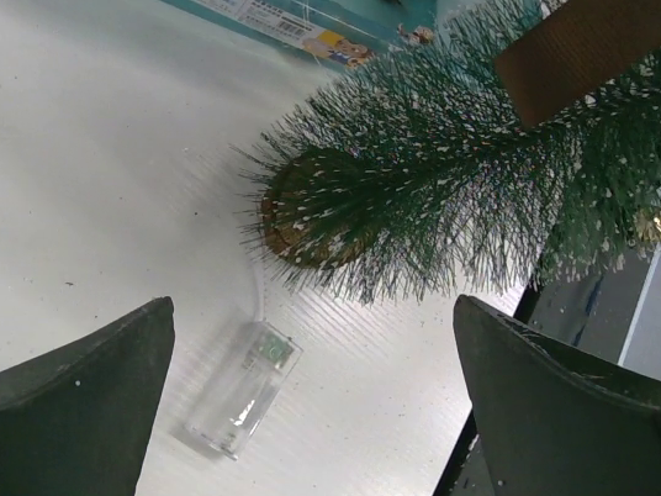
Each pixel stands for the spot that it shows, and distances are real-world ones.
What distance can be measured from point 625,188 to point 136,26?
11.35 inches

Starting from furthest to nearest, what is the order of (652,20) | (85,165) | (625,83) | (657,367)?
1. (657,367)
2. (85,165)
3. (625,83)
4. (652,20)

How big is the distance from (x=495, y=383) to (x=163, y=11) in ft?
1.012

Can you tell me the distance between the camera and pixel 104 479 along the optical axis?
99mm

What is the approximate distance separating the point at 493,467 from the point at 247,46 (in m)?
0.309

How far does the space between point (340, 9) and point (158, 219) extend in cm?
16.4

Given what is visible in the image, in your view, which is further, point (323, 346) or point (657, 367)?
point (657, 367)

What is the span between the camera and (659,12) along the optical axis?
0.102 metres

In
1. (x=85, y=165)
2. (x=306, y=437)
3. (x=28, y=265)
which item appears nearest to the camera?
(x=28, y=265)

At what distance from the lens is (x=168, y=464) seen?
0.892ft

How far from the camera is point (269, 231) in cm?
30.8

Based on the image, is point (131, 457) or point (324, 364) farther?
point (324, 364)

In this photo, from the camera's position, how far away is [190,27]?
318 millimetres

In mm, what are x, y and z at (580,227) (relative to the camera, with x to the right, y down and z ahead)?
(95, -8, 184)

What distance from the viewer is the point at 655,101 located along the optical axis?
15.8 cm

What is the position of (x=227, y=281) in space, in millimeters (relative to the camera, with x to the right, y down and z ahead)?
(-66, 22, 305)

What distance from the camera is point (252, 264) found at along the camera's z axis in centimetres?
31.4

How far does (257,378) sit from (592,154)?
0.215 metres

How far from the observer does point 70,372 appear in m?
0.088

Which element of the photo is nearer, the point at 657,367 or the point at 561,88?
the point at 561,88

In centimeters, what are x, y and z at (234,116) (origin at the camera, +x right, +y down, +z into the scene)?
(-6.5, -8.9, 32.4)

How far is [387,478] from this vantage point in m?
0.338

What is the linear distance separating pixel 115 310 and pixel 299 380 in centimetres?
12.4
